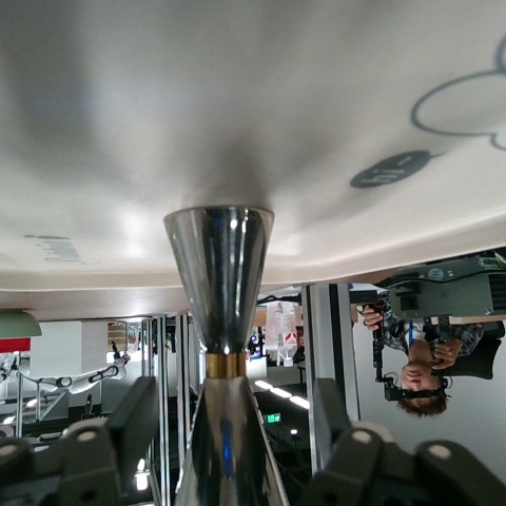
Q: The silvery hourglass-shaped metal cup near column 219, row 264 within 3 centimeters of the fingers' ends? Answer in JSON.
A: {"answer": false}
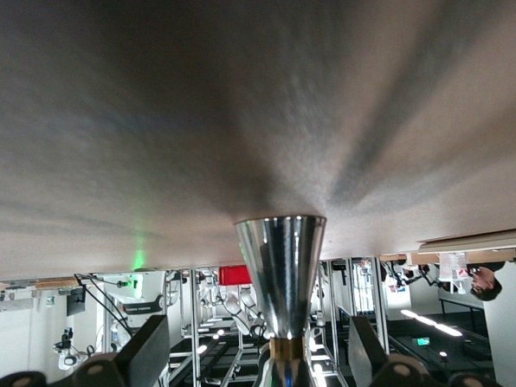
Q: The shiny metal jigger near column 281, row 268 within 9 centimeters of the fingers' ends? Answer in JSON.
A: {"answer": true}
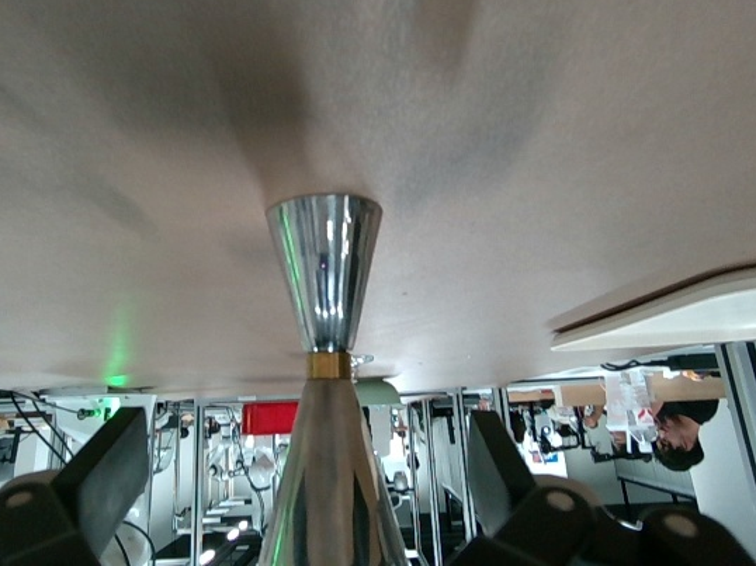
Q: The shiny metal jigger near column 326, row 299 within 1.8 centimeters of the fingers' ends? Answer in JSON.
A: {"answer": false}
